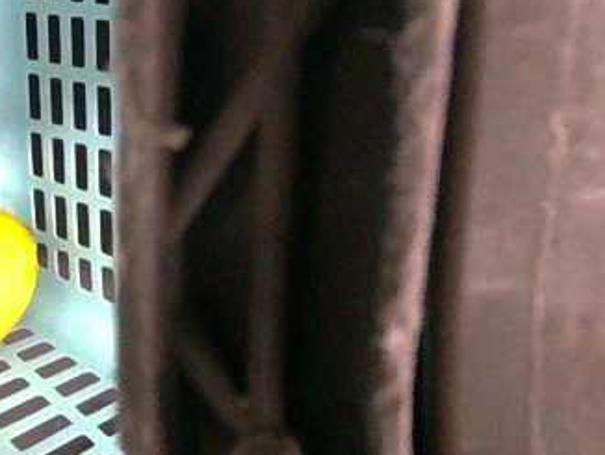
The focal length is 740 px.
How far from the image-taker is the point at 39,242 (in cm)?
33.8

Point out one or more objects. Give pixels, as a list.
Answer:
- brown ribbed handle [398, 186]

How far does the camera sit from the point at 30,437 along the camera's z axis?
282mm

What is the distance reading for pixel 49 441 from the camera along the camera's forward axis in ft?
0.925

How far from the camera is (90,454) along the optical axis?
281 mm

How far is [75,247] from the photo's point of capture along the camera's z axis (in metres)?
0.325

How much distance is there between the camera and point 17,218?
32.0cm

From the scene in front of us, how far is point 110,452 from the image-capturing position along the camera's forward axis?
11.12 inches

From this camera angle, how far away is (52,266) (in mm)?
337
